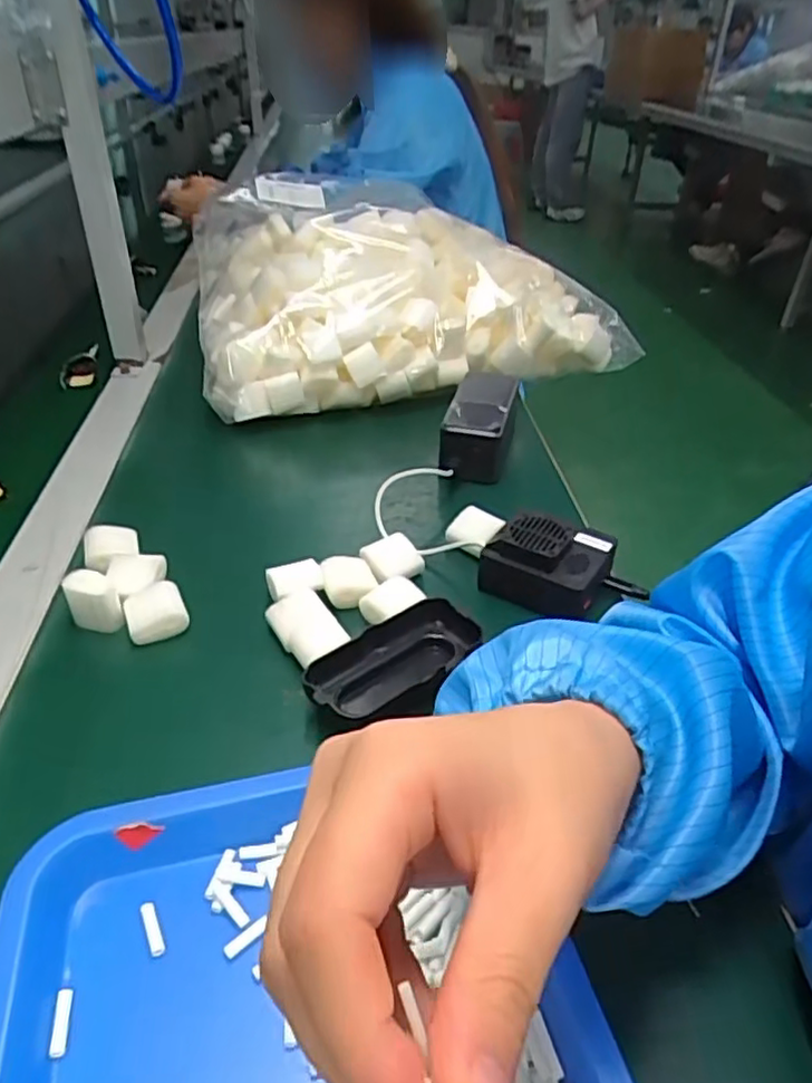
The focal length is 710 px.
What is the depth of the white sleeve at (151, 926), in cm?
31.1
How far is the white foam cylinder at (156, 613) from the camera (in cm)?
46.7
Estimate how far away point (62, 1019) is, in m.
0.28
